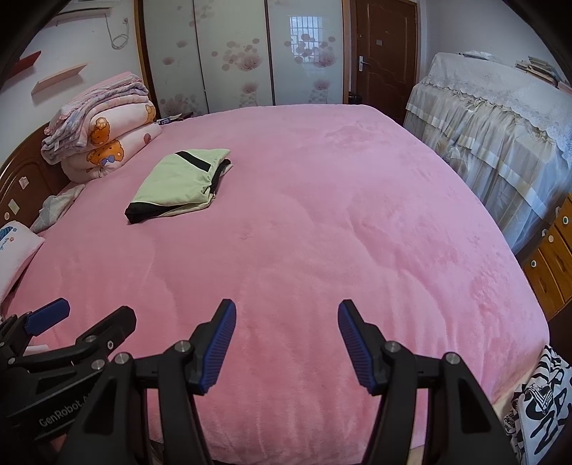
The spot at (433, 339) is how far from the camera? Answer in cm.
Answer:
25.0
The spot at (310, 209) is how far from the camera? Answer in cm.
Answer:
47.4
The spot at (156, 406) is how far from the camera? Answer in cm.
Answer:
20.6
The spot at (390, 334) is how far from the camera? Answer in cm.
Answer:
27.2
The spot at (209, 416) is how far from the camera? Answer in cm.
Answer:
20.7
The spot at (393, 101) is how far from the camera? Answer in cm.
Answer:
213.5
